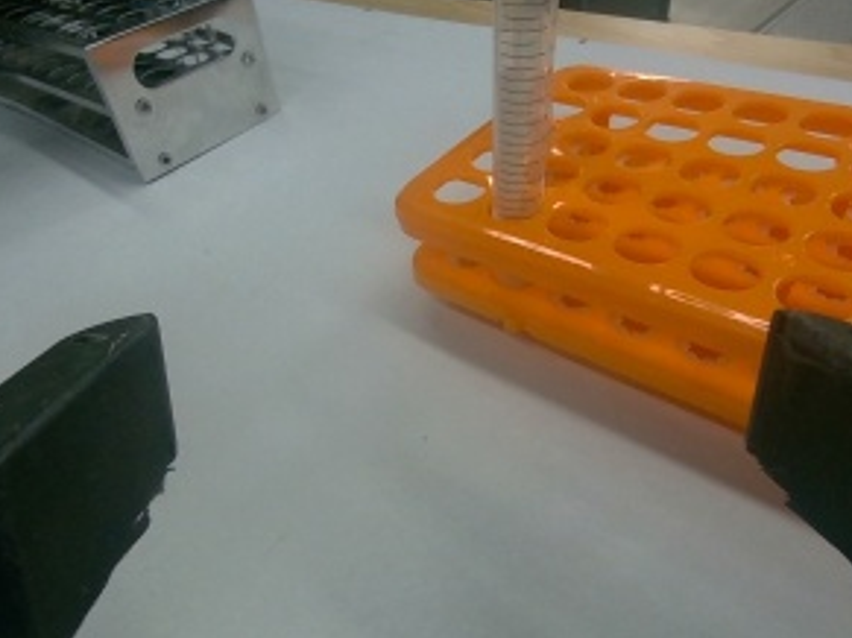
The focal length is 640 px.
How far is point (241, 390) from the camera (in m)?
0.231
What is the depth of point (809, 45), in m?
0.416
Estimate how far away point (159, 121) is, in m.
0.346
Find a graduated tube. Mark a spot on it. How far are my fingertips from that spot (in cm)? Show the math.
Where the fingertips would meet: pixel (465, 382), depth ≈ 11.2 cm
Graduated tube: pixel (525, 103), depth ≈ 17.6 cm
Forward = object depth − fingertip depth = 17.6 − 11.2 = 6.4 cm
Right of the fingertips ≈ 2.2 cm
Down from the fingertips ≈ -7.3 cm
Distance = √(forward² + right² + down²) = √(6.4² + 2.2² + (-7.3)²) = 10.0 cm
